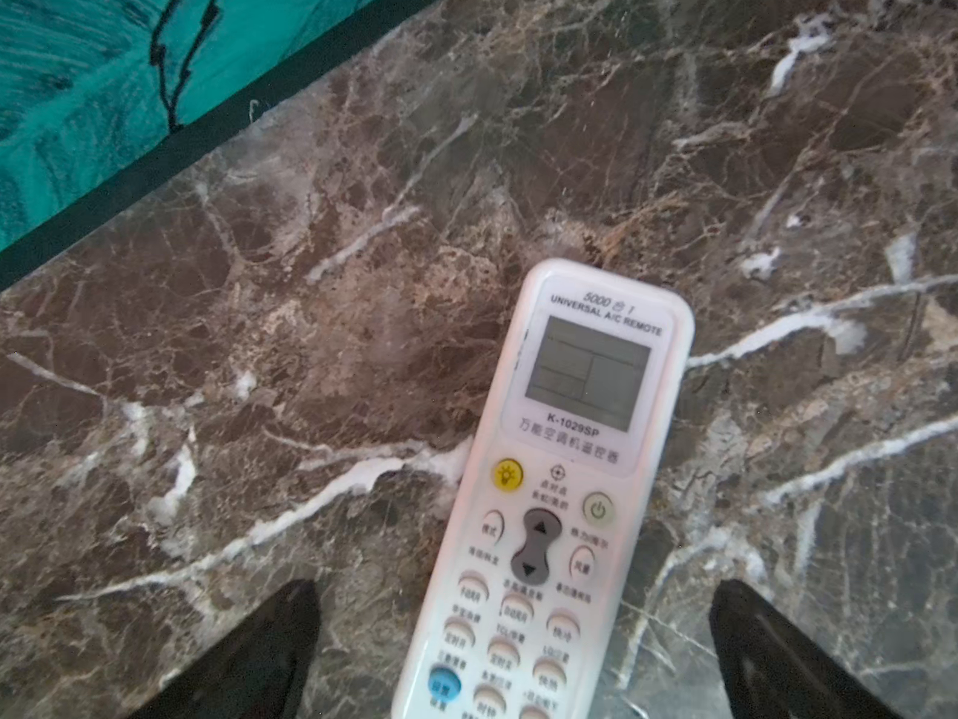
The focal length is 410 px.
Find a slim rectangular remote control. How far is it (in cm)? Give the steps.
Pixel: (514, 626)
Edges: (461, 483), (636, 536)
Apparent size = √((636 − 461)² + (536 − 483)²) = 183 px
Actual size ≈ 4.9 cm
Distance from the camera = focal length × actual size ÷ apparent size = 410 × 4.9 ÷ 183 = 11.0 cm
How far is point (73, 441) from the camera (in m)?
0.15
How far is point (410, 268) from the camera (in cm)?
14.4
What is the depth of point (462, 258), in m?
0.14
